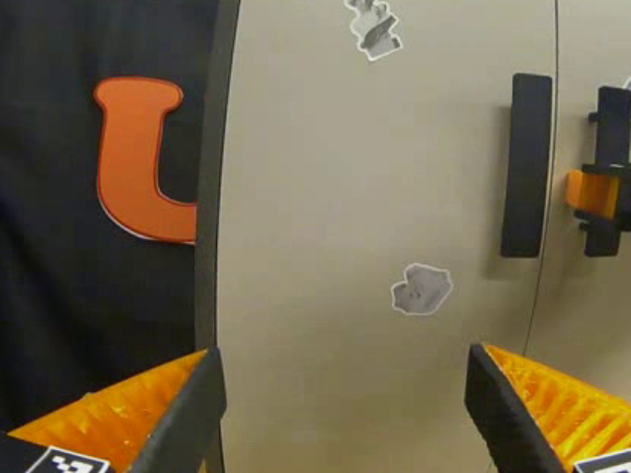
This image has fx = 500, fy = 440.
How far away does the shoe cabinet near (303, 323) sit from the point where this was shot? Approx. 35.1 cm.
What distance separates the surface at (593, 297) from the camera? Approx. 35.0 cm.
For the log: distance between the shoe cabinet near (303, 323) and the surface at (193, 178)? Approx. 47.2 cm.
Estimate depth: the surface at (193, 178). Approx. 75.0 cm.
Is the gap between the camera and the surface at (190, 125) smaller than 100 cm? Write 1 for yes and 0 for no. 1
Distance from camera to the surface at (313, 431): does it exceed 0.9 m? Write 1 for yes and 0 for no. 0
